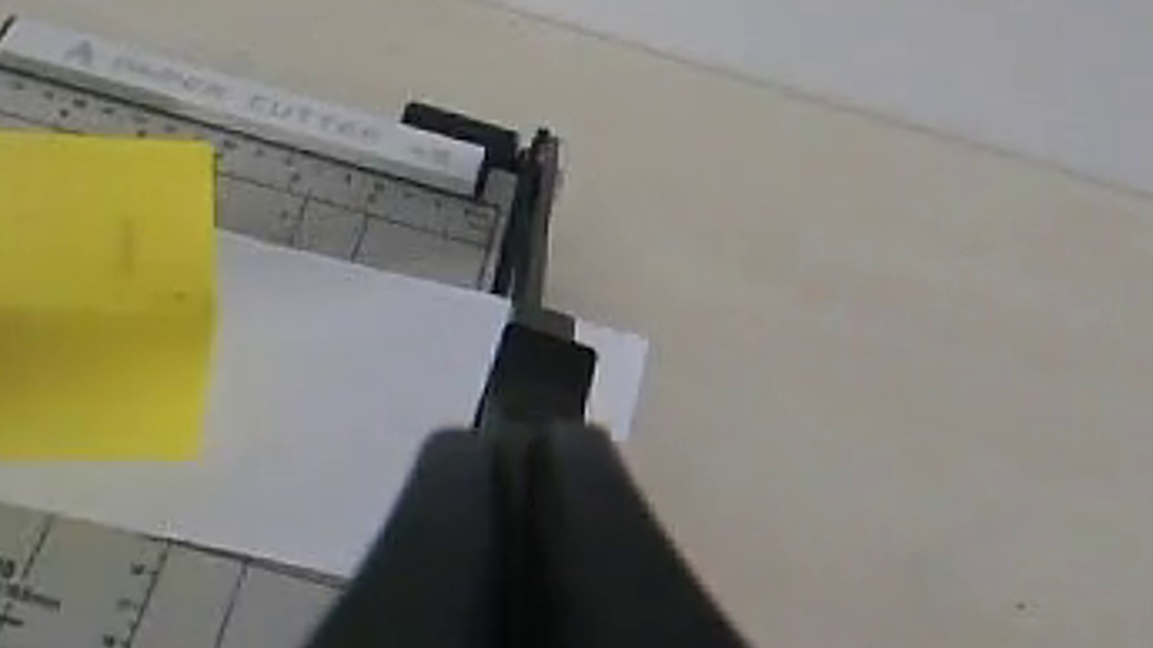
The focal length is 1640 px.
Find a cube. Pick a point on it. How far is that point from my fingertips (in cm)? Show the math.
Where the fingertips would meet: pixel (519, 539), depth ≈ 12.0 cm
Cube: pixel (88, 292), depth ≈ 39.8 cm
Ahead = object depth − fingertip depth = 39.8 − 12.0 = 27.8 cm
Right of the fingertips ≈ -10.5 cm
Down from the fingertips ≈ 1.4 cm
Total distance = √(ahead² + right² + down²) = √(27.8² + (-10.5)² + 1.4²) = 29.7 cm
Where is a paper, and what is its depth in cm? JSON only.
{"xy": [349, 392], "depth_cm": 46.6}
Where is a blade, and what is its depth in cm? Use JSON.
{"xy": [533, 248], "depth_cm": 51.0}
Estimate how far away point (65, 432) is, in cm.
42.3
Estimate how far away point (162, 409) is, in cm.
42.4
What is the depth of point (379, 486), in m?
0.444
